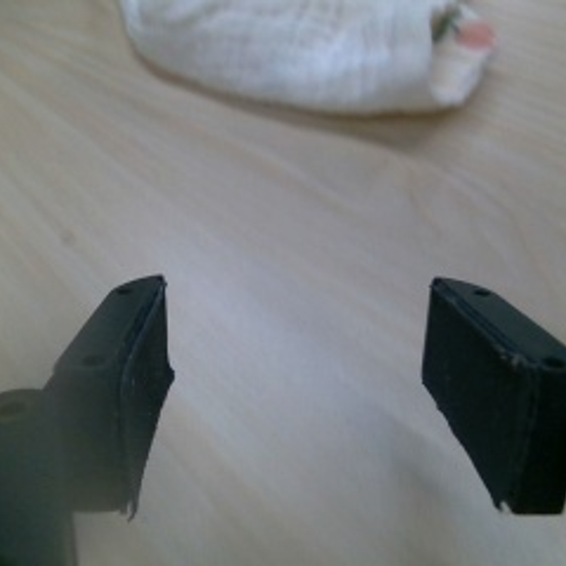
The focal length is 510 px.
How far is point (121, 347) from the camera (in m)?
0.073
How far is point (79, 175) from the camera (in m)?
0.218
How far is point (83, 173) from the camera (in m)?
0.218
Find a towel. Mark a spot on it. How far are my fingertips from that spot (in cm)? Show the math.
Where the fingertips would meet: at (292, 312), depth ~ 11.2 cm
Towel: at (307, 55), depth ~ 20.6 cm
Forward = object depth - fingertip depth = 20.6 - 11.2 = 9.4 cm
Right of the fingertips ~ 1.4 cm
Down from the fingertips ~ -9.8 cm
Distance = sqrt(forward**2 + right**2 + down**2) = sqrt(9.4**2 + 1.4**2 + (-9.8)**2) = 13.7 cm
